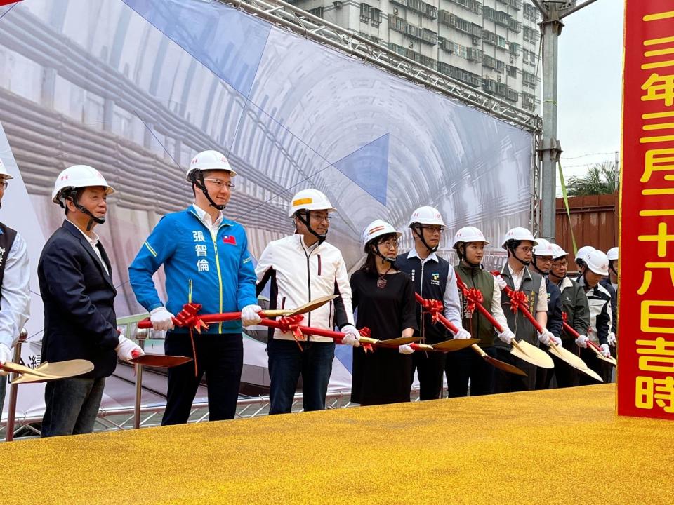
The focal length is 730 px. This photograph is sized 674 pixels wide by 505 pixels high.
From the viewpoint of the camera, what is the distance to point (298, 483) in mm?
1035

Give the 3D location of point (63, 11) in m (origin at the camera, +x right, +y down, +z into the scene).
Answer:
(-1.33, -1.18, 3.56)

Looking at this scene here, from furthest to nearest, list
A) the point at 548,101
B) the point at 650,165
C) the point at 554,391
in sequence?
the point at 548,101
the point at 554,391
the point at 650,165

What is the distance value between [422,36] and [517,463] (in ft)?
31.0

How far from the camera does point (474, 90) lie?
6559 mm

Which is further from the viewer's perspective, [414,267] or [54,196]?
[414,267]

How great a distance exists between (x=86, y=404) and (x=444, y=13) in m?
9.63

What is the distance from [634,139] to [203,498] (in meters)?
1.47

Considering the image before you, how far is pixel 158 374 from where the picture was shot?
4.16 meters

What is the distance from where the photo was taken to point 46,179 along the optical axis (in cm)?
354

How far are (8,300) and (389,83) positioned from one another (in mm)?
3816

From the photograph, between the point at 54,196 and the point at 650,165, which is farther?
the point at 54,196

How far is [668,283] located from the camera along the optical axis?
5.97 feet

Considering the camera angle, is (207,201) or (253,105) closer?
(207,201)

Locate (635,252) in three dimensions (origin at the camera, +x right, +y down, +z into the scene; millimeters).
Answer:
(769, -1, 1878)

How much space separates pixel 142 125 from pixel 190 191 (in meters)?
0.48

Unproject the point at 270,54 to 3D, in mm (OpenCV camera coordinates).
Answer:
(-419, -1254, 4613)

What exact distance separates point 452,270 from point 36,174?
2.28 m

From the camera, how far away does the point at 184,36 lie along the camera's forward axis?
4113 millimetres

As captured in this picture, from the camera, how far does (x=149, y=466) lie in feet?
3.72

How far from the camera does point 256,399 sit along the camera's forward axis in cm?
464

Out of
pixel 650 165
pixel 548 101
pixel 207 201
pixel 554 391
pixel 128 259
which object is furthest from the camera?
pixel 548 101

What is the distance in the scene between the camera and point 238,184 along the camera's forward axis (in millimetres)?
4430
